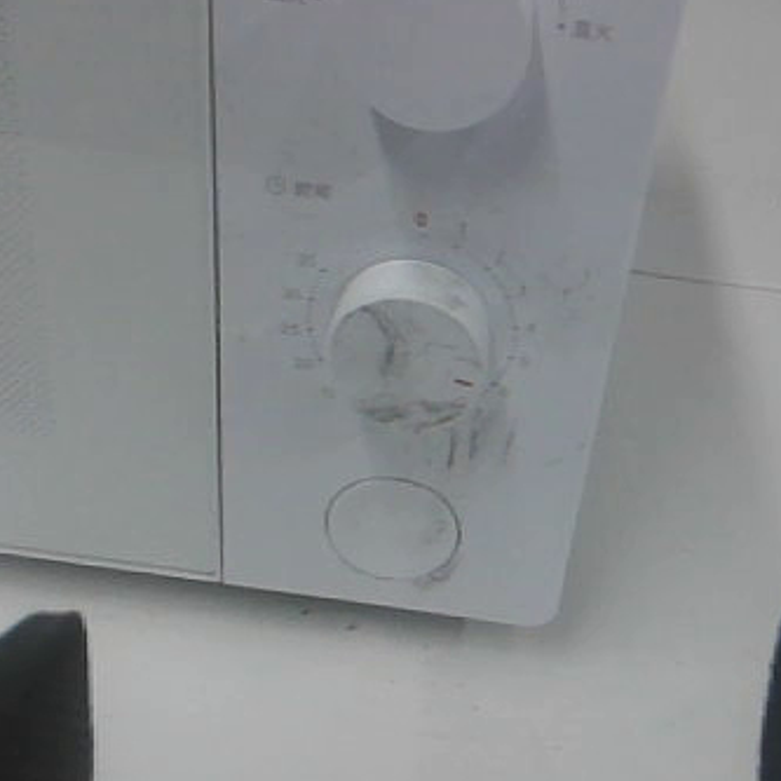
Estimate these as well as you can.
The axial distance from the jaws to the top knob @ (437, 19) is 5.0 in.
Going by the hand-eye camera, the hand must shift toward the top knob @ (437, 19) up.
